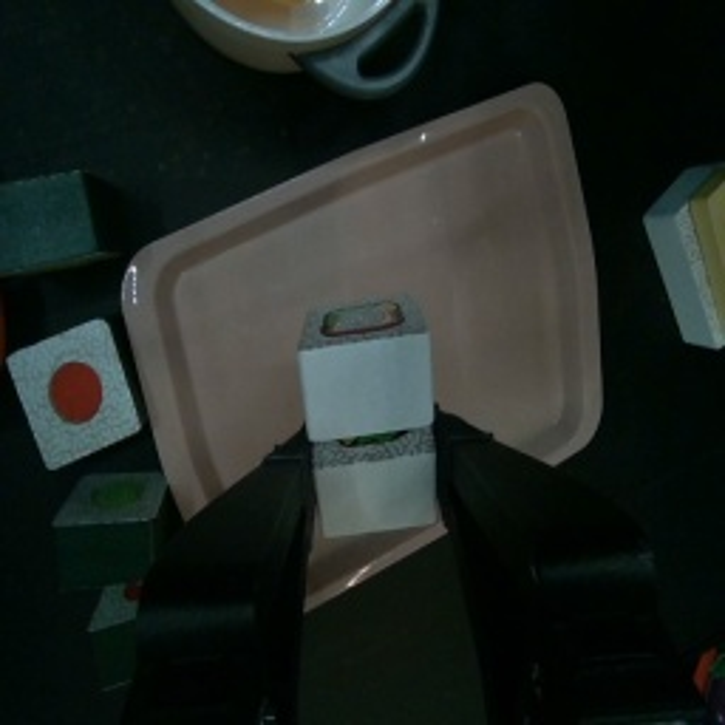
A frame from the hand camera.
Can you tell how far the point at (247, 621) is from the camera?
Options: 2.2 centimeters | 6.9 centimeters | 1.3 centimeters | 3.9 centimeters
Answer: 6.9 centimeters
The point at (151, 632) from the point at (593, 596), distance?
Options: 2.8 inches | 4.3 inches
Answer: 2.8 inches
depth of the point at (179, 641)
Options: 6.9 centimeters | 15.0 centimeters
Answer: 6.9 centimeters
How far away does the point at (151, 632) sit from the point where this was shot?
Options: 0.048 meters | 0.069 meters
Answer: 0.069 meters
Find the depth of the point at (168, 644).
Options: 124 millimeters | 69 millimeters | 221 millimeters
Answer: 69 millimeters
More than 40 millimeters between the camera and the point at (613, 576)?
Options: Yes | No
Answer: Yes
